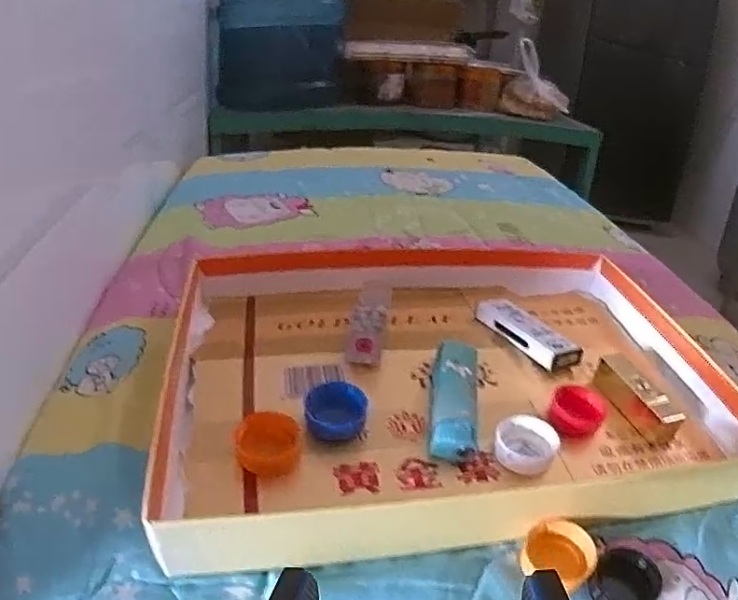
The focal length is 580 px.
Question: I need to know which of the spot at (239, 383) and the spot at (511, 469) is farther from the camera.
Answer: the spot at (239, 383)

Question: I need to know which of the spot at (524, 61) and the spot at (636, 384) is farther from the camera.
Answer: the spot at (524, 61)

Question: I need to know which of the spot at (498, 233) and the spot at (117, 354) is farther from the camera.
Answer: the spot at (498, 233)

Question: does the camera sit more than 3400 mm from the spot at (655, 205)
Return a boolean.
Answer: false

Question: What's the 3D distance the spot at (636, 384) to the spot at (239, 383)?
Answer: 218 mm

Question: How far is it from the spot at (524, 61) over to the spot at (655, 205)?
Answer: 1427 mm

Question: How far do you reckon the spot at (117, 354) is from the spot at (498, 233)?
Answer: 359 mm

